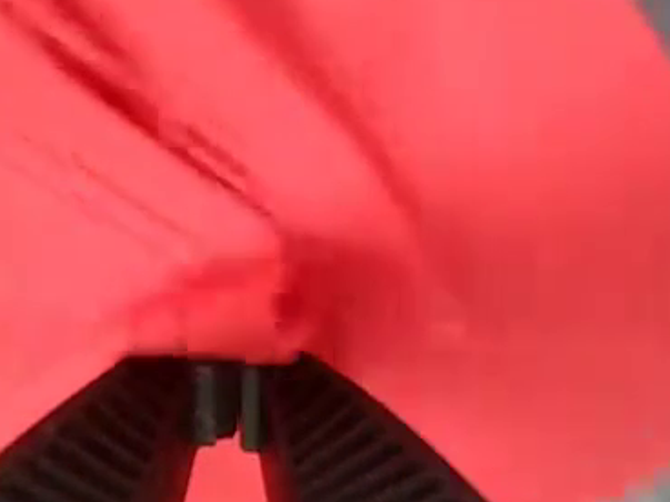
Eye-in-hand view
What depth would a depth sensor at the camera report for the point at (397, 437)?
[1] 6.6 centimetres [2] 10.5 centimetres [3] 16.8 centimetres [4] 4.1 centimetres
[2] 10.5 centimetres
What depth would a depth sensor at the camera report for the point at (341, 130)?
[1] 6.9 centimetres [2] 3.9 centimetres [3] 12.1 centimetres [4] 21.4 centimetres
[3] 12.1 centimetres
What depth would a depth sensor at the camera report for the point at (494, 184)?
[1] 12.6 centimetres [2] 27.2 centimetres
[1] 12.6 centimetres
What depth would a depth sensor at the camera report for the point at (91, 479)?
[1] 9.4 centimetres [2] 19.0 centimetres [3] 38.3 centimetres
[1] 9.4 centimetres
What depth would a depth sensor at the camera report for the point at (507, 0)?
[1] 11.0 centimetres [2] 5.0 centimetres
[1] 11.0 centimetres
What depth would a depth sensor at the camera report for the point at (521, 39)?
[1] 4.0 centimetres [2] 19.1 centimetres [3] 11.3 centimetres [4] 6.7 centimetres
[3] 11.3 centimetres
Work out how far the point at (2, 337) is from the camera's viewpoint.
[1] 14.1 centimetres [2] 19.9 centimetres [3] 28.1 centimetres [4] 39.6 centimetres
[1] 14.1 centimetres
